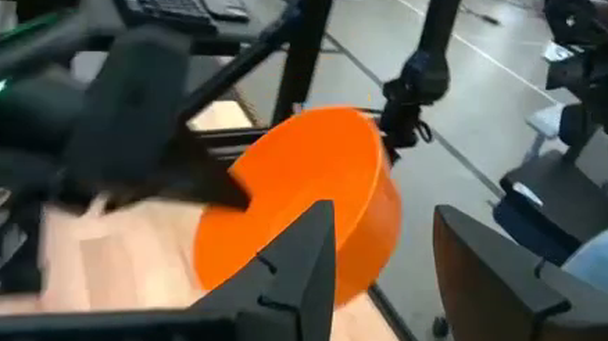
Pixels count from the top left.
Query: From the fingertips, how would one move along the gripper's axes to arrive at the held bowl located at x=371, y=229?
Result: 1 millimetre left, 51 millimetres down and 81 millimetres forward from the fingertips.
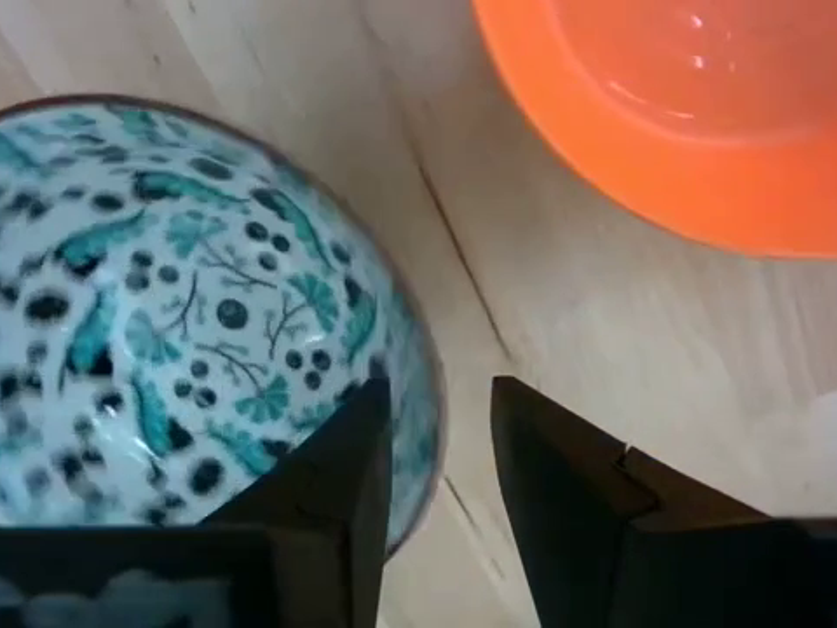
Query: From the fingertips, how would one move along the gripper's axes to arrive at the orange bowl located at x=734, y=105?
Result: 61 millimetres right, 55 millimetres up and 31 millimetres forward from the fingertips.
